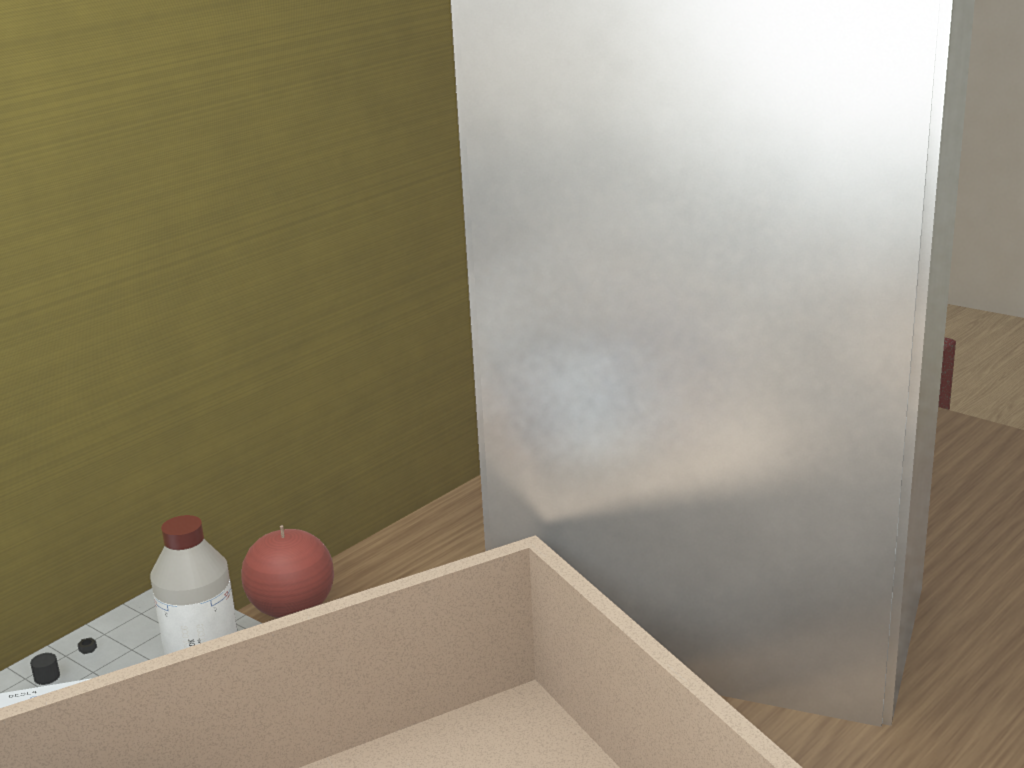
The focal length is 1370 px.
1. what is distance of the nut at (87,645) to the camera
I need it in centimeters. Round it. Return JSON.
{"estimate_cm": 111}
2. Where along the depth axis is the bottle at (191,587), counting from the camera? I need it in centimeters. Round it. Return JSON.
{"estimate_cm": 103}
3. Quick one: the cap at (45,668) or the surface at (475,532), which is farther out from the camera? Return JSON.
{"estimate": "surface at (475,532)"}
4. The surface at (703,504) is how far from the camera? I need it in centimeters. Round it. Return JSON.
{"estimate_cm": 97}
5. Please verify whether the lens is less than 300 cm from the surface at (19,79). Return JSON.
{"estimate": true}
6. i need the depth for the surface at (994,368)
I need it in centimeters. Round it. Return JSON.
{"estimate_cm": 329}
